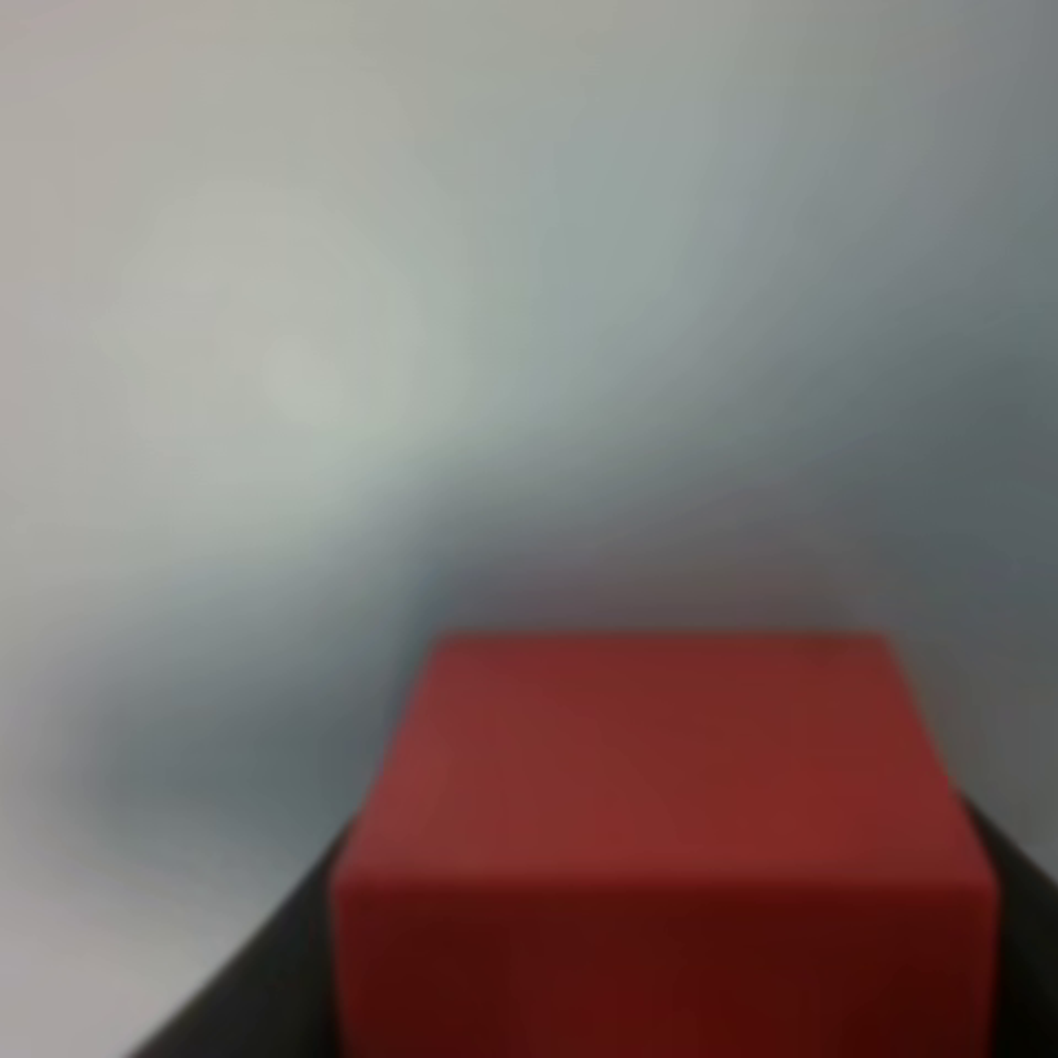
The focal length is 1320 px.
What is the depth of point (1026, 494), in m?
0.112
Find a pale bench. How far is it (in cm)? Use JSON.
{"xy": [333, 331], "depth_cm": 11.1}
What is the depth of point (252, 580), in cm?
11.8
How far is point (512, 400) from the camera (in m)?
0.112
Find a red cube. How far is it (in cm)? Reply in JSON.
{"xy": [662, 838], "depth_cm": 9.1}
